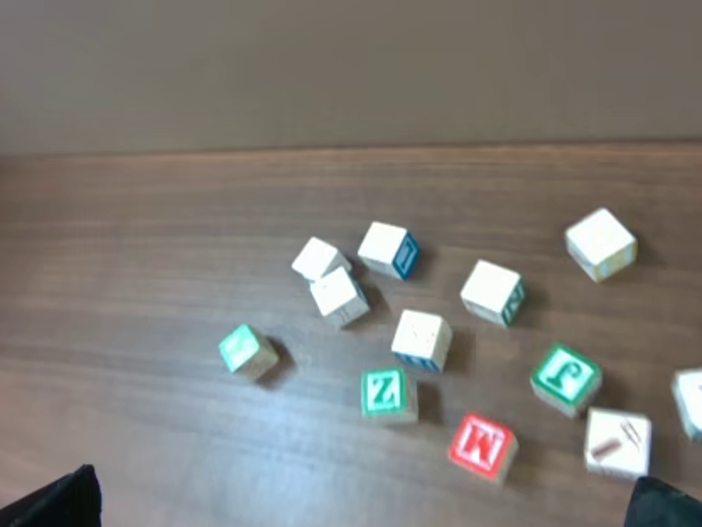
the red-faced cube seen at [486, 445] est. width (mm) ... 34
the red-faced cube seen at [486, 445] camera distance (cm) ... 32.1
